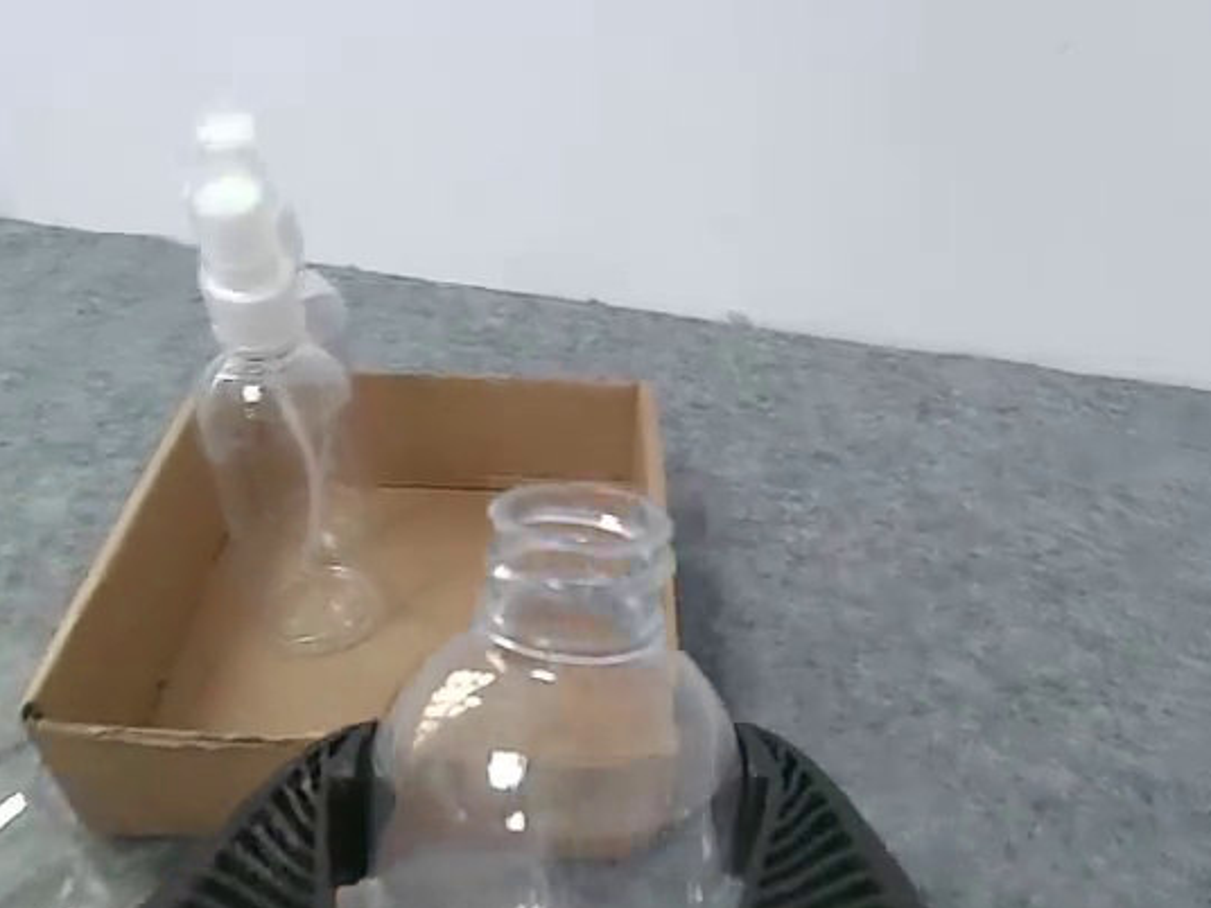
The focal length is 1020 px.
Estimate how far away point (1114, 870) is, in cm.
27.5
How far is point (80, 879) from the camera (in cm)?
26.4
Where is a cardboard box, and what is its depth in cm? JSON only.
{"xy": [163, 710], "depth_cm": 30.6}
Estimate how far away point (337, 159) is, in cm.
47.6
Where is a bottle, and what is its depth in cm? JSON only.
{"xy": [274, 396], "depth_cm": 26.6}
